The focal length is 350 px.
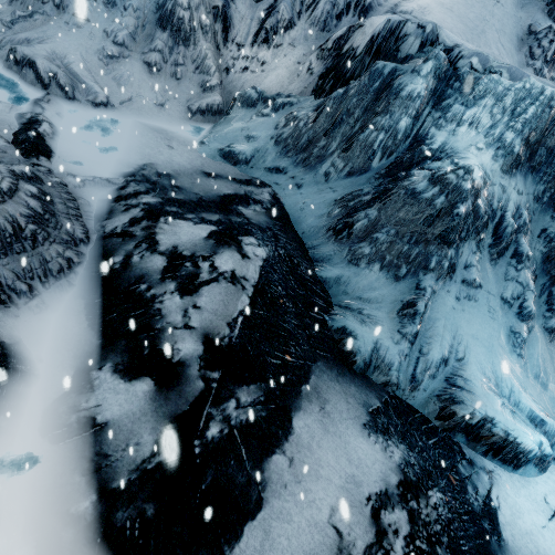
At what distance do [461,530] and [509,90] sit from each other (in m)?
9.57

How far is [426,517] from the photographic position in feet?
16.4

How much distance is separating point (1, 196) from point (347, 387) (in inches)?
258

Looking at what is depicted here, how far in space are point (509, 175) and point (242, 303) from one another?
7820mm

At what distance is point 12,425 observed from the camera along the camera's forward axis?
15.6 ft

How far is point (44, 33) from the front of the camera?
983 centimetres

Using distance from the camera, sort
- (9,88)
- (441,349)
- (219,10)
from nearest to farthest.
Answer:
(441,349)
(9,88)
(219,10)

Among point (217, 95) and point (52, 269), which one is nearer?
point (52, 269)

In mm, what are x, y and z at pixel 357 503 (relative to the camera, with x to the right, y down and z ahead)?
(1092, 3022, 4916)

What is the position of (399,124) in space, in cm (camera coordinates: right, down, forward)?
(324, -406, 898)

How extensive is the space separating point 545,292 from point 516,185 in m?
2.88

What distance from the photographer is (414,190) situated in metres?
7.67

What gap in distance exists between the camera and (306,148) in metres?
10.0

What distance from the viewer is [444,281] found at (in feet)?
26.3

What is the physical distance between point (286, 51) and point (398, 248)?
8.15 metres

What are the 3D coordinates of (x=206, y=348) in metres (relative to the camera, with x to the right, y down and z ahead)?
(-1.04, 1.04, 5.35)

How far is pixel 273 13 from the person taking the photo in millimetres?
11052

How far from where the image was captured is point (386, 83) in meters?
9.16

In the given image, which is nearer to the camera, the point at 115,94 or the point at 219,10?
the point at 115,94

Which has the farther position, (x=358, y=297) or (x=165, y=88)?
(x=165, y=88)

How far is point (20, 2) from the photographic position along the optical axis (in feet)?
33.4

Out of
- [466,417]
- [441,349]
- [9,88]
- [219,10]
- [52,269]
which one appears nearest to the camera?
[52,269]

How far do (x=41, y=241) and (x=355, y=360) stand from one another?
5820 mm
